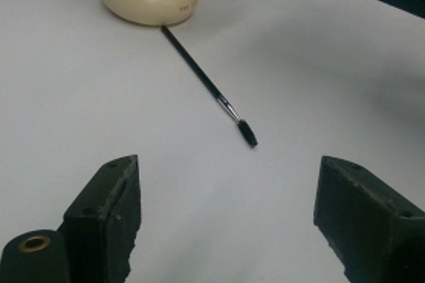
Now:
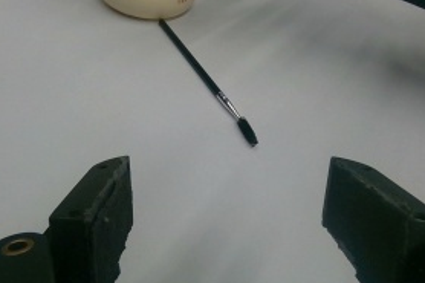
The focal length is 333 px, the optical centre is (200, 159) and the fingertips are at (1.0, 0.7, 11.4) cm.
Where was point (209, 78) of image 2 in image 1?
[210, 82]
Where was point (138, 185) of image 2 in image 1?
[143, 184]
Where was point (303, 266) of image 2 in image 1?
[297, 263]
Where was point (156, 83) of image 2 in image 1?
[160, 87]
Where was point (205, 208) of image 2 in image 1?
[207, 207]
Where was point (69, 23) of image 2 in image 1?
[75, 30]
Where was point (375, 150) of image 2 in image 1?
[368, 152]
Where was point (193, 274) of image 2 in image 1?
[196, 270]
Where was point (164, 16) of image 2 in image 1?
[166, 22]
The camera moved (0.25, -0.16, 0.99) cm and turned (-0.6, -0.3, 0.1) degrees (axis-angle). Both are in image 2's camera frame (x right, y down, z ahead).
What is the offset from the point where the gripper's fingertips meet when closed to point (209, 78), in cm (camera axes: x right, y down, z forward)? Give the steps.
In image 1: (210, 82)
Lens distortion: small
Without the rotation = (210, 82) rotated by (0.6, 0.3, -0.1) degrees = (212, 78)
Disparity in x = 212 - 209 = 3 px, too small to triangulate
Depth by eye ≈ 28.2 cm
Right of the camera = (x - centre x) * depth / focal length = (209 - 200) * 28.2 / 333 = 0.8 cm
Down from the camera = (y - centre y) * depth / focal length = (78 - 159) * 28.2 / 333 = -6.9 cm
Offset = (right, down, depth) - fingertips = (0.8, -6.9, 28.2) - (1.0, 0.7, 11.4) = (-0.2, -7.6, 16.8) cm
Between the fingers? no
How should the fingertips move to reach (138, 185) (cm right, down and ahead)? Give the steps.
In image 1: (143, 184)
Lens distortion: small
Without the rotation = (143, 184) rotated by (0.6, 0.3, -0.1) degrees = (145, 181)
Disparity in x = 145 - 138 = 7 px, too small to triangulate
Depth by eye ≈ 21.1 cm
Right of the camera = (x - centre x) * depth / focal length = (138 - 200) * 21.1 / 333 = -3.9 cm
Down from the camera = (y - centre y) * depth / focal length = (185 - 159) * 21.1 / 333 = 1.6 cm
Offset = (right, down, depth) - fingertips = (-3.9, 1.6, 21.1) - (1.0, 0.7, 11.4) = (-4.9, 0.9, 9.7) cm
Between the fingers? no
